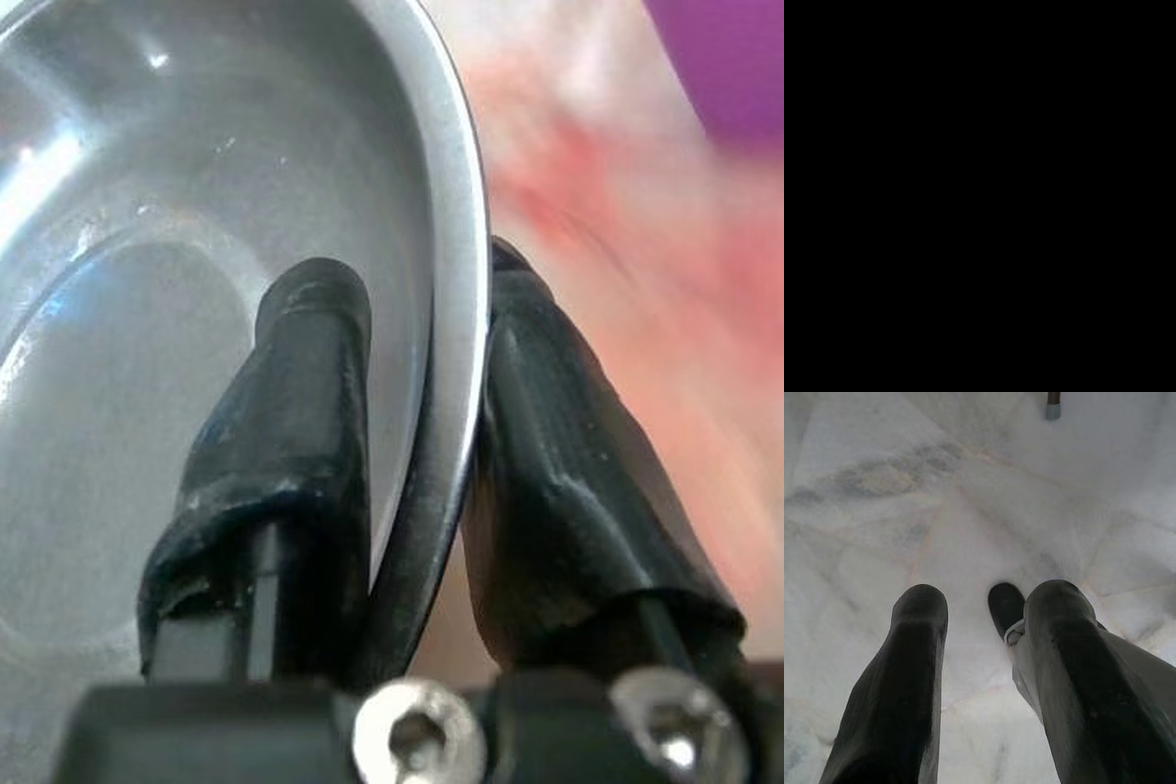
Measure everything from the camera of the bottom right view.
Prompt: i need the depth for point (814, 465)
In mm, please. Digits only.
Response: 617

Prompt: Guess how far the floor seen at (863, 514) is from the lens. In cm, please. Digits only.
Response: 61.8

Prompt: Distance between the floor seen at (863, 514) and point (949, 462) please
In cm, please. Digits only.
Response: 19.0

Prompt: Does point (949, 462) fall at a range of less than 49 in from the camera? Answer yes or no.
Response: Yes.

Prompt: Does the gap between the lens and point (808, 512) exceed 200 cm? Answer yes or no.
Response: No.

